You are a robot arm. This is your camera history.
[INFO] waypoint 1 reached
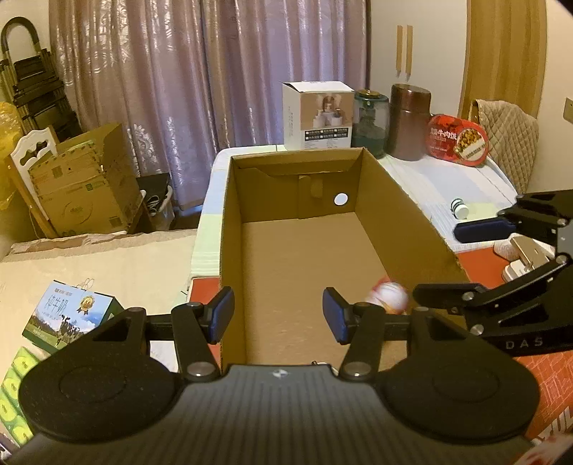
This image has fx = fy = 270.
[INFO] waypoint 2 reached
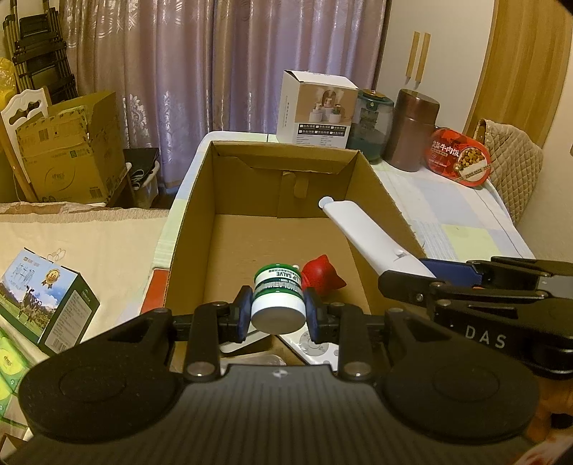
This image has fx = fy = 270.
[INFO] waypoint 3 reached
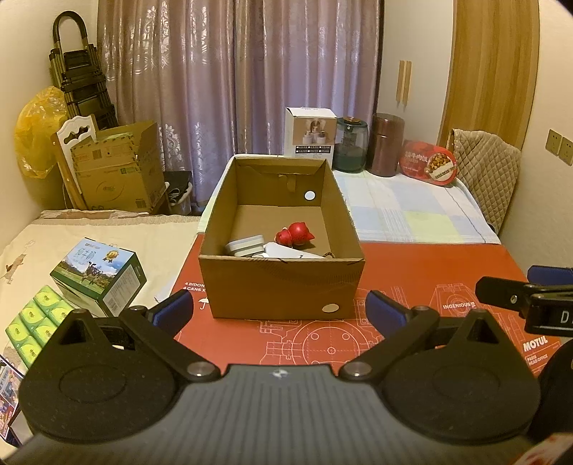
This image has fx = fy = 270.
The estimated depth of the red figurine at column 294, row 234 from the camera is 21 in.
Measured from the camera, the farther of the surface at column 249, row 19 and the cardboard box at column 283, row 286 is the surface at column 249, row 19.
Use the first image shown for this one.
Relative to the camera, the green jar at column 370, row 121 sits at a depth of 23 in.
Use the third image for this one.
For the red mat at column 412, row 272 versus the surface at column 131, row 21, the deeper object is the surface at column 131, row 21.
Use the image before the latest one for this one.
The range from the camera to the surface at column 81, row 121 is 27 in.
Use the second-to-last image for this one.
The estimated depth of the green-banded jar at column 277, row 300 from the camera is 5 in.
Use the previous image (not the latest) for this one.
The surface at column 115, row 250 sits 27 in from the camera.
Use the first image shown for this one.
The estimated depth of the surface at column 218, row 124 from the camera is 55 in.
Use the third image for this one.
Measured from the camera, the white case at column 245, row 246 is 18 in away.
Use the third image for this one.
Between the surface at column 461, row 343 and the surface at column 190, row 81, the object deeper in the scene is the surface at column 190, row 81.
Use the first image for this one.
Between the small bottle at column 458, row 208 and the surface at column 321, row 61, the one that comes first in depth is the small bottle at column 458, row 208.
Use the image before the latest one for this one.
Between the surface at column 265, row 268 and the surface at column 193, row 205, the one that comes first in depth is the surface at column 265, row 268.
